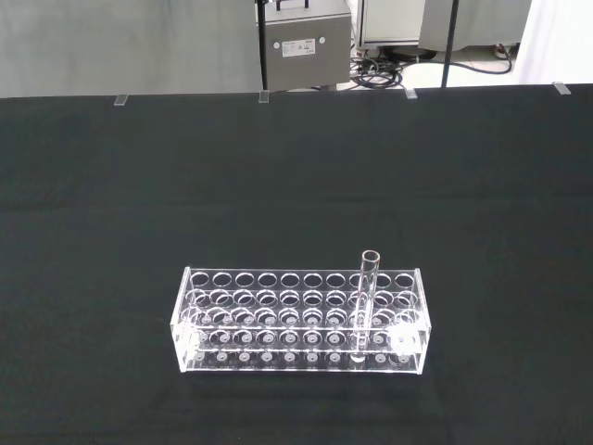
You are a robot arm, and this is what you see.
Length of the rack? 245 mm
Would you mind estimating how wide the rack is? 104 mm
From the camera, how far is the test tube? 539 mm
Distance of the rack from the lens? 565 mm
